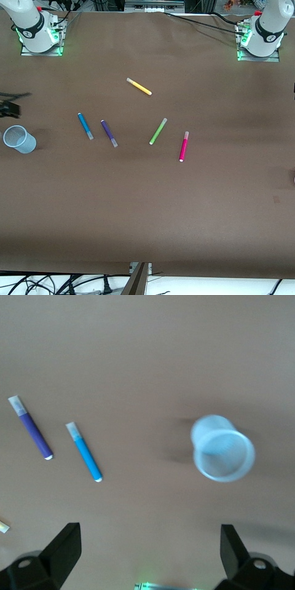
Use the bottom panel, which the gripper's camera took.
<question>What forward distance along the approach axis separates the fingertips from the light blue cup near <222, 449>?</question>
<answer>30.1cm.</answer>
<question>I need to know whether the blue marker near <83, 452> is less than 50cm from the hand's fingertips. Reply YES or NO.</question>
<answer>YES.</answer>
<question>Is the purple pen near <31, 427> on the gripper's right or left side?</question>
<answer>Left.</answer>
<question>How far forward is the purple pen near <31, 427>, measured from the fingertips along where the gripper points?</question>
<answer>29.1cm.</answer>
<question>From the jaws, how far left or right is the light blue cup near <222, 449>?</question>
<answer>11.8cm to the right.</answer>
